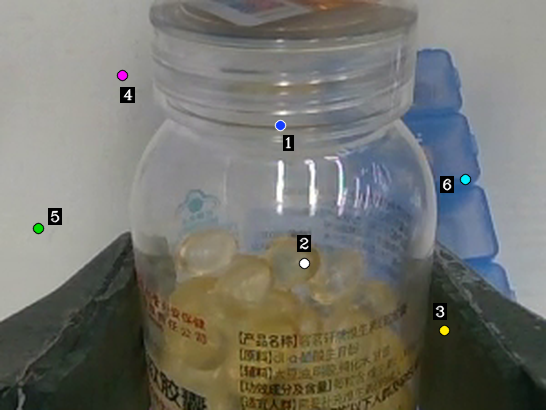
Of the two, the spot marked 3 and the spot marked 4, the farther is the spot marked 4.
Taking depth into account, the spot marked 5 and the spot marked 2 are 19 cm apart.
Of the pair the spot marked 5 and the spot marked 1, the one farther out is the spot marked 5.
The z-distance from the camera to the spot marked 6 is 24 cm.
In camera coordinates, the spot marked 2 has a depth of 10 cm.
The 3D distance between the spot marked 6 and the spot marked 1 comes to 16 cm.
